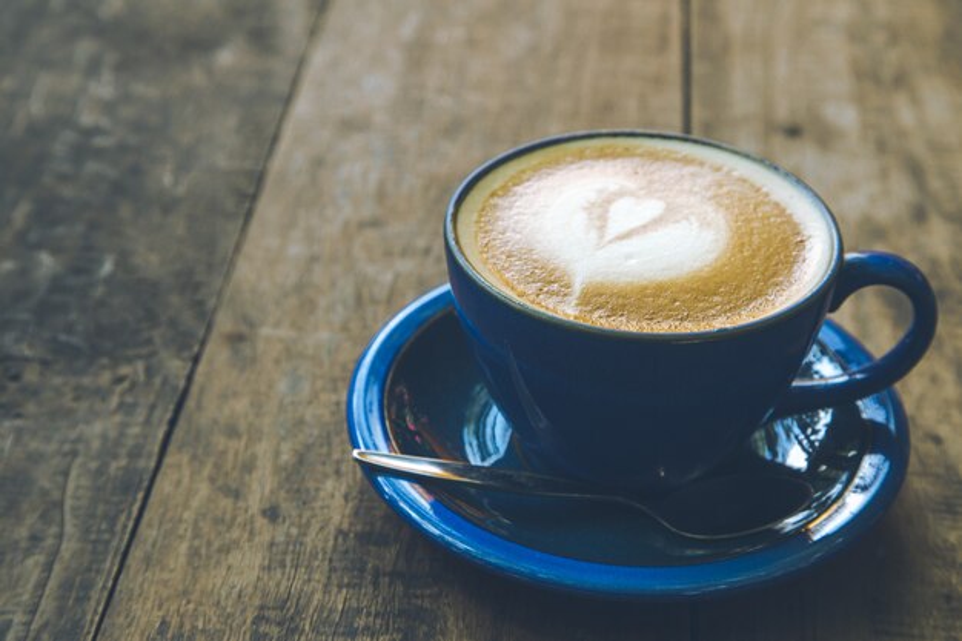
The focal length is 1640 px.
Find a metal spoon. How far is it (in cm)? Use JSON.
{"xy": [672, 509], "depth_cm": 41.4}
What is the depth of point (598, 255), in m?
0.427
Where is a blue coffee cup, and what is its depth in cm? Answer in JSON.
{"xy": [666, 375], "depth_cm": 38.9}
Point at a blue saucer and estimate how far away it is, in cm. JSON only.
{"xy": [610, 540], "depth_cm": 40.6}
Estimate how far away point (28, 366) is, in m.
0.494
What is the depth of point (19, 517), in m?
0.437
